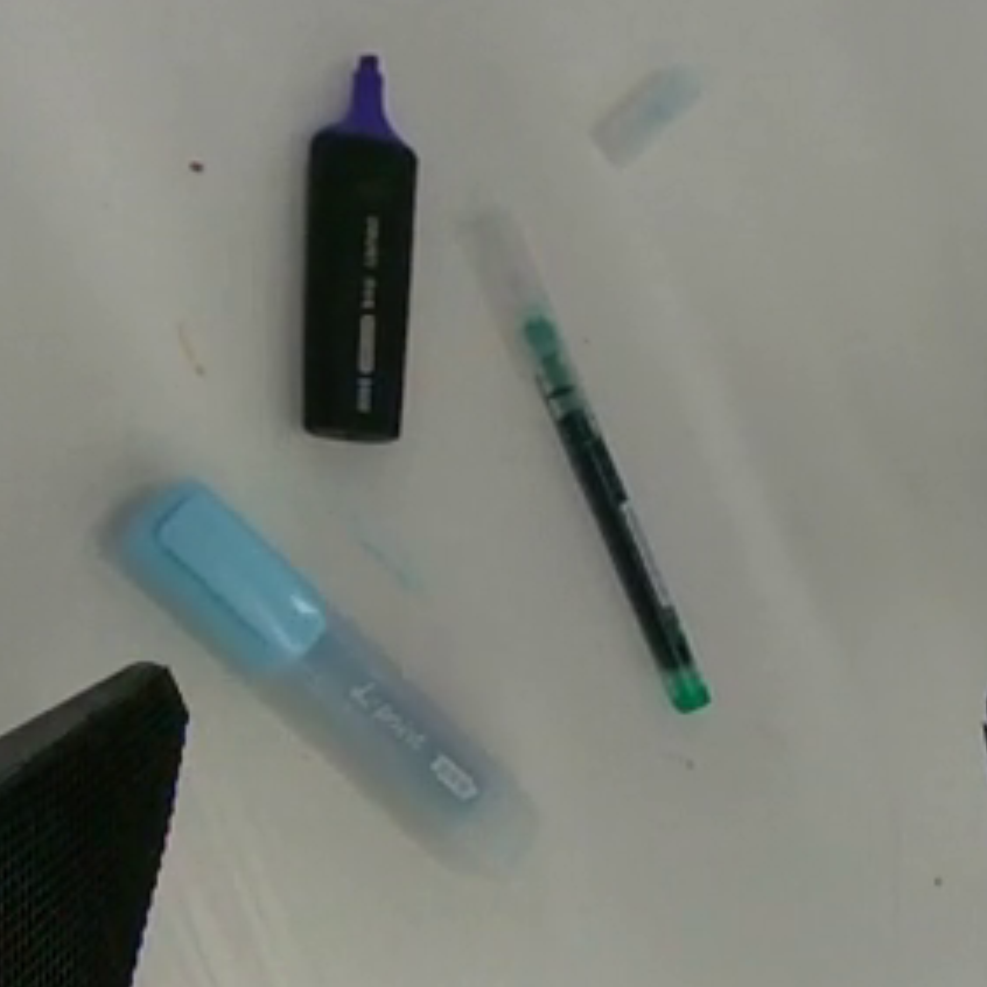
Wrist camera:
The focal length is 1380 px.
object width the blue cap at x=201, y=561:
2.5 cm
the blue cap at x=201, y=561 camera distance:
29.0 cm
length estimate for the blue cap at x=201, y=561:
4.7 cm
